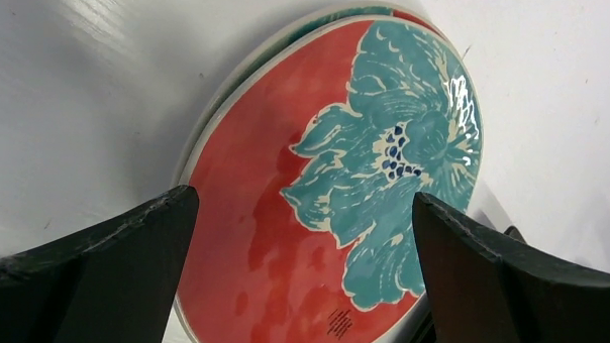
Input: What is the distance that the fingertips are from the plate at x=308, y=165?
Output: 57 mm
